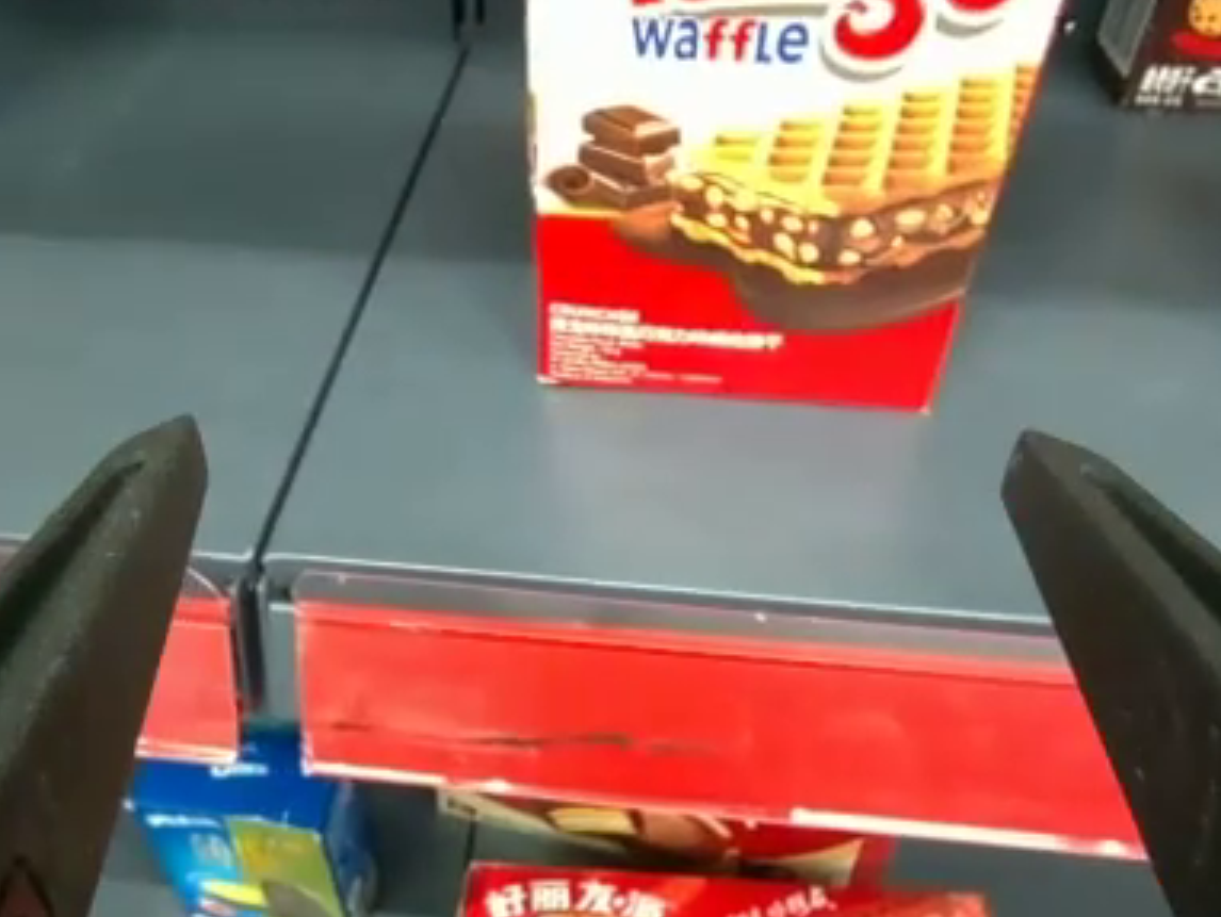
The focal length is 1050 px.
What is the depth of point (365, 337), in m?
0.279
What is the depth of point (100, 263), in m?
0.308
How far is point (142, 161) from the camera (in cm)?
34.8
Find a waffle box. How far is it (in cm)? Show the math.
Location: (787, 55)
Endpoints: (535, 161), (1008, 161)
Size in pixels = 1008 − 535 = 473 px
Real size ≈ 9.4 cm
Depth = focal length × real size ÷ size in pixels = 1050 × 9.4 ÷ 473 = 20.9 cm
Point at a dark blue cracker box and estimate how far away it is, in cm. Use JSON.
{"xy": [257, 825], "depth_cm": 44.8}
